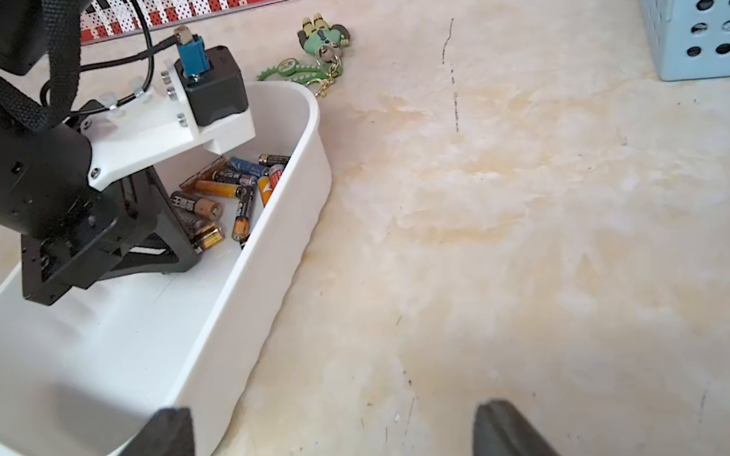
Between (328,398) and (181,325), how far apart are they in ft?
0.378

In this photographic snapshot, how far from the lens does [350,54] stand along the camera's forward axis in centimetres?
45.0

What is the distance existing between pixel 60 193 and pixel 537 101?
310mm

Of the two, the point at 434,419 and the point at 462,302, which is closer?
the point at 434,419

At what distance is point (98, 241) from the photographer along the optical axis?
23.1 centimetres

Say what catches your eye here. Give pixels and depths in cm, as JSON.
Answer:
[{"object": "counter", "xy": [667, 271], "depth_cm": 25.0}]

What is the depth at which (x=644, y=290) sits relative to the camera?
0.247 metres

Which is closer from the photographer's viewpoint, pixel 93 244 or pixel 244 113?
pixel 93 244

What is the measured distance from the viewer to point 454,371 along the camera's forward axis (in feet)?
0.810

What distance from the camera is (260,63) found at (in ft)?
1.593

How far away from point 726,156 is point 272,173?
0.280 metres

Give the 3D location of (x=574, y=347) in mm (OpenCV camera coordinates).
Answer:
(98, 51, 239)

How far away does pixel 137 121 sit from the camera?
0.811 feet

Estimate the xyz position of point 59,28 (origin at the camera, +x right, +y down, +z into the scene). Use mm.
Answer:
(-130, -79, 182)

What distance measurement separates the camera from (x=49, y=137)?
0.716ft

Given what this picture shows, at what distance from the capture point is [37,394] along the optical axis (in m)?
0.289

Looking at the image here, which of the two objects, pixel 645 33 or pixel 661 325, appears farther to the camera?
pixel 645 33

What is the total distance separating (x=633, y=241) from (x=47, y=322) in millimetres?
364
